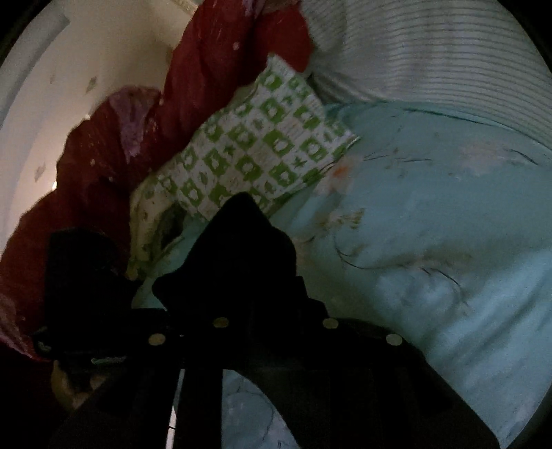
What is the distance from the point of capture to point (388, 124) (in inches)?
11.54

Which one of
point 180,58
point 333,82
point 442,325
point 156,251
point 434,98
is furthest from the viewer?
point 156,251

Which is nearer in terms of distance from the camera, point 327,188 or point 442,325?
point 442,325

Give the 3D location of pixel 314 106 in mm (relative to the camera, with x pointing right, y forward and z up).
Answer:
(77, 343, 226)

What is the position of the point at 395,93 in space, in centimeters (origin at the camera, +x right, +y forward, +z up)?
(21.1, 26.6, 23.3)

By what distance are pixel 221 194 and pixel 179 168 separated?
9.6 cm

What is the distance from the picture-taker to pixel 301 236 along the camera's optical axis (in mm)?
329

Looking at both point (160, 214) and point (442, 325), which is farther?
point (160, 214)

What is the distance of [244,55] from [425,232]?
39.5cm

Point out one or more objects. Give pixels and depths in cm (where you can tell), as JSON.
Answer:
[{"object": "dark red quilt", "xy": [121, 138], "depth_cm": 33.4}, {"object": "green-and-white checked pillow", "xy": [256, 152], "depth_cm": 35.5}, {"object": "cream wall", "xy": [87, 69]}, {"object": "white striped blanket", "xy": [430, 58]}]

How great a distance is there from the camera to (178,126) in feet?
1.07

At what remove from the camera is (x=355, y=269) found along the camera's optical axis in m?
0.24

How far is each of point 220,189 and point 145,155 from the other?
172 mm

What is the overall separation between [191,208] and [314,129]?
0.881ft

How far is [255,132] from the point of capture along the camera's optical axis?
0.34 m

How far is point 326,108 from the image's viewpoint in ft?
1.41

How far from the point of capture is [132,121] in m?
0.34

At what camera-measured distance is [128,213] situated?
1.371 ft
